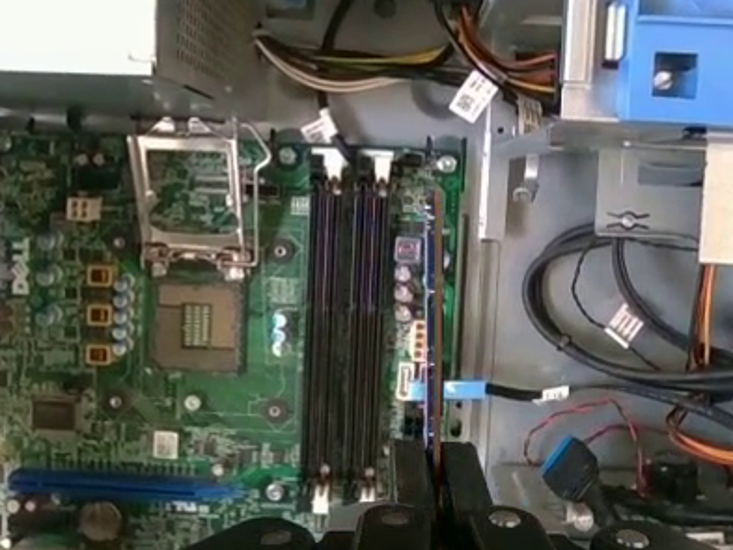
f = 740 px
further back: the spot at (82, 28) or the spot at (189, 49) - The spot at (189, 49).
the spot at (109, 351) camera depth - 34.2 centimeters.
d(the spot at (541, 165), the spot at (109, 351)) - 21.8 centimeters.
